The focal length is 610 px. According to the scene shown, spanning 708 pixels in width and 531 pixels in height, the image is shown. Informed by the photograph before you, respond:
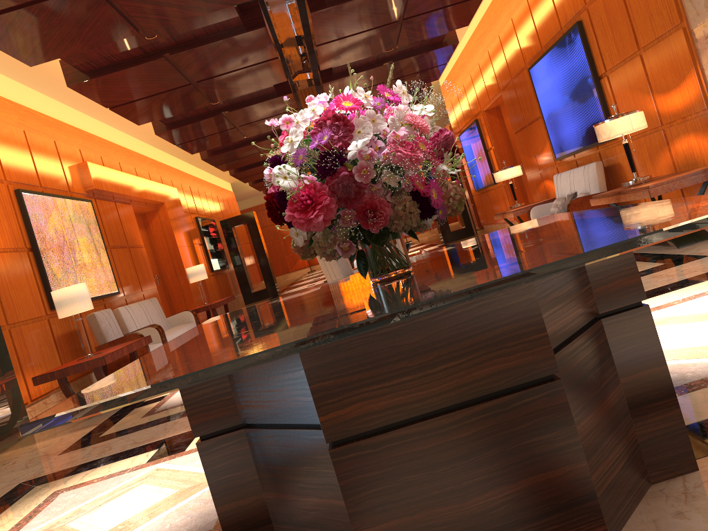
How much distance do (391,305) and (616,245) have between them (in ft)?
1.46

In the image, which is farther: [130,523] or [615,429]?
[130,523]

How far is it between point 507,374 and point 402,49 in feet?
27.5

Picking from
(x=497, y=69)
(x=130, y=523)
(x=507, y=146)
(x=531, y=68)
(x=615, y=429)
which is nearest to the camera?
(x=615, y=429)

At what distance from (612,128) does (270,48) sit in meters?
3.83

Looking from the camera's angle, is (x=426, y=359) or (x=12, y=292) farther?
(x=12, y=292)

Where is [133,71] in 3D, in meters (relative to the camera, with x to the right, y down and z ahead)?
(-2.34, -1.80, 6.51)

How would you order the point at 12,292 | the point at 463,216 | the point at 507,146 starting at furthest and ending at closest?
the point at 463,216
the point at 507,146
the point at 12,292

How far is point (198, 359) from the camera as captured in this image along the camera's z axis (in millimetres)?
1327

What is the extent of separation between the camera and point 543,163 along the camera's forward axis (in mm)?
9913

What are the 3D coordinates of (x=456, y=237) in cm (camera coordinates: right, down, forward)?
(292, -10, 1740)

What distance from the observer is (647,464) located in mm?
1705

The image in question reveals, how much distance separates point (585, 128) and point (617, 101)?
0.93m

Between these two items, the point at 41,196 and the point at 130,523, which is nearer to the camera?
the point at 130,523

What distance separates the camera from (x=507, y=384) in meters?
1.30

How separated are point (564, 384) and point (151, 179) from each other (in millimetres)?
12192

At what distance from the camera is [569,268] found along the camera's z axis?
116 cm

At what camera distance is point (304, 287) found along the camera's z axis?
1697cm

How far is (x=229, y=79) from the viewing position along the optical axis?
7748 millimetres

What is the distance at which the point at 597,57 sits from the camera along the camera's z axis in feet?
23.3

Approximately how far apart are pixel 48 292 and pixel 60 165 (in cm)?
224

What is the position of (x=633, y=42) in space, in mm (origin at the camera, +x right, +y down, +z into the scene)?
(2860, -2030, 6265)

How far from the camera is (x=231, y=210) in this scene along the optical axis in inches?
821
